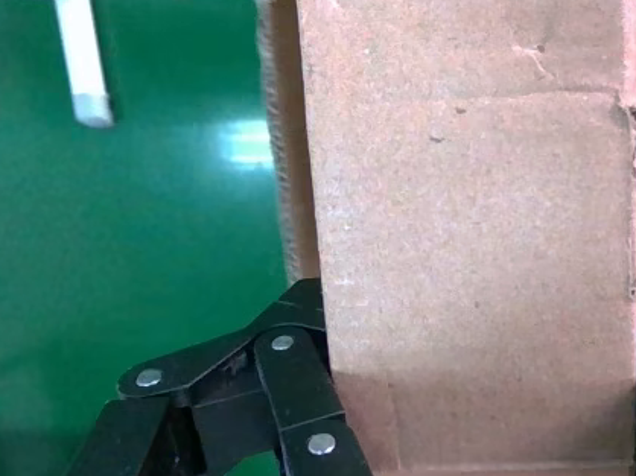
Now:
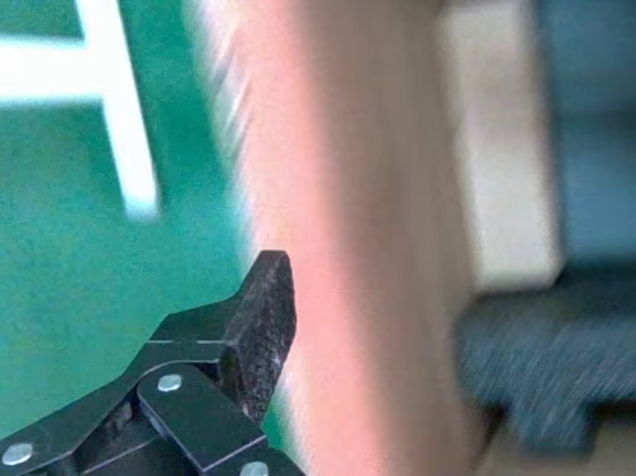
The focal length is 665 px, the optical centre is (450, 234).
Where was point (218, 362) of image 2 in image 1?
on the gripper
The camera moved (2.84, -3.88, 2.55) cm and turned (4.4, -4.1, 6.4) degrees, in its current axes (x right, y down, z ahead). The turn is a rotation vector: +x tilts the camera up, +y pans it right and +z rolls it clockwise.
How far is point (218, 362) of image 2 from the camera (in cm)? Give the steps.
In image 1: it moves with the camera, so can't triangulate
Depth: about 11.4 cm
